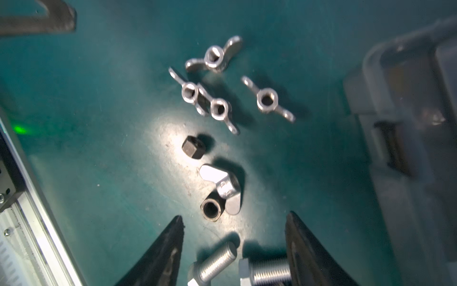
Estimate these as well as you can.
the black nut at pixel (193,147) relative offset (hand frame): Left 32 mm, up 15 mm, forward 64 mm.
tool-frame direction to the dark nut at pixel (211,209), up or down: Down.
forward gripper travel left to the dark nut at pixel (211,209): 50 mm.
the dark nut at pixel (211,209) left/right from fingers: Left 17 mm.
